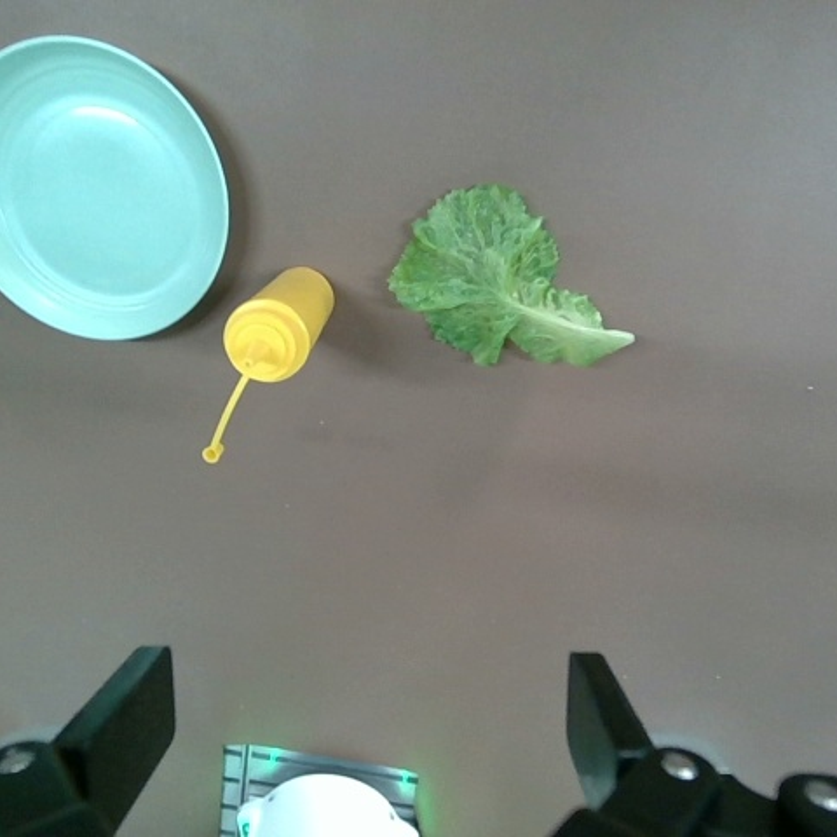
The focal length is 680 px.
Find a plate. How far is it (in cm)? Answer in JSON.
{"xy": [86, 183], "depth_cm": 47.9}
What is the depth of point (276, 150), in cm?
47.1
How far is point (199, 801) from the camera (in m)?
0.703
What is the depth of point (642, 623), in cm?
60.1
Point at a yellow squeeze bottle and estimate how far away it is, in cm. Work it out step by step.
Position in the image: (271, 332)
Edges: (224, 332), (279, 381)
Span in pixels = sqrt((279 - 224)^2 + (381 - 332)^2) = 74 px
True span ≈ 3.9 cm
Depth = focal length * true span / span in pixels = 680 * 3.9 / 74 = 35.8 cm
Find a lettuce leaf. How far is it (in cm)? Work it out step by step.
Position in the image: (476, 269)
Edges: (431, 210), (549, 361)
Span in pixels = sqrt((549 - 431)^2 + (361 - 210)^2) = 192 px
True span ≈ 13.7 cm
Depth = focal length * true span / span in pixels = 680 * 13.7 / 192 = 48.5 cm
